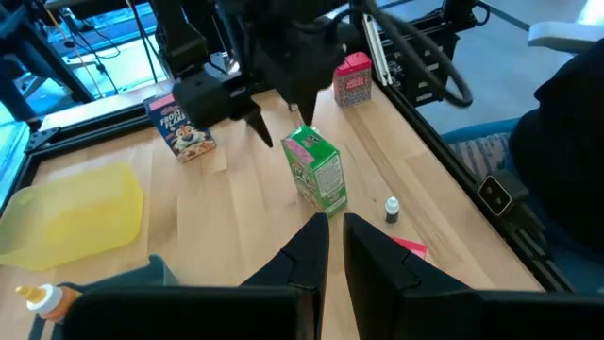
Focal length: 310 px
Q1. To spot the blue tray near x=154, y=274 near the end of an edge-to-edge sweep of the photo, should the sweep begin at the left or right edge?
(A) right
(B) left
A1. (A) right

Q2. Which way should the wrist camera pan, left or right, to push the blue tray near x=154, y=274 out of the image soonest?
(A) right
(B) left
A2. (A) right

